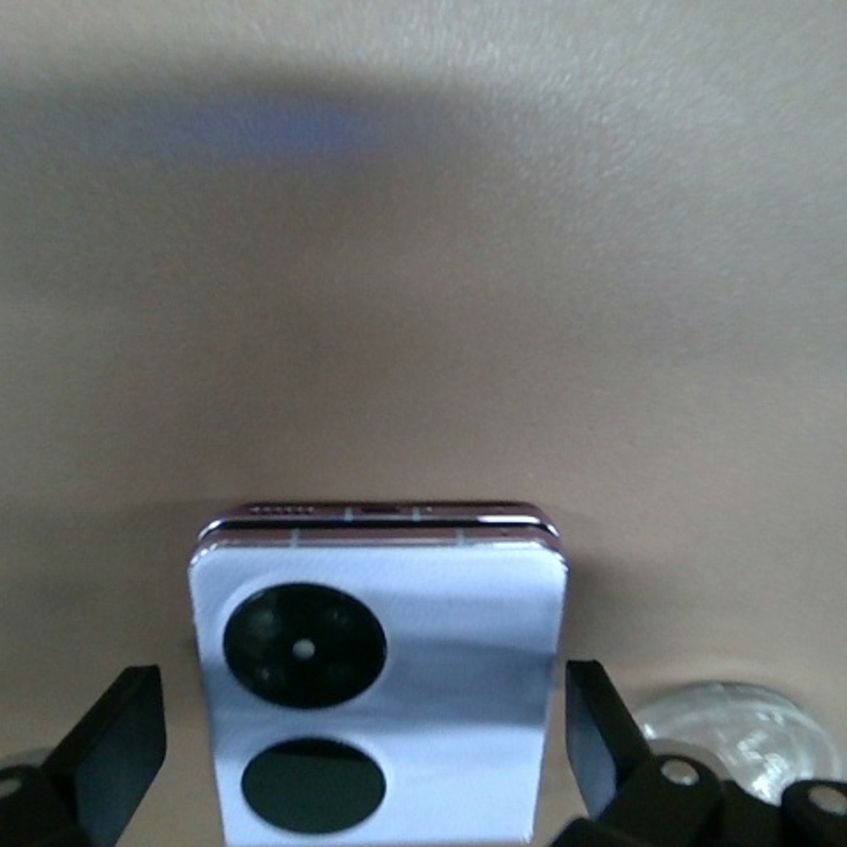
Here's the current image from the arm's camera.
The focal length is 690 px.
Please say distance from gripper finger tip until the phone near <380, 636>.
A) 6.8 cm
B) 3.3 cm

B)

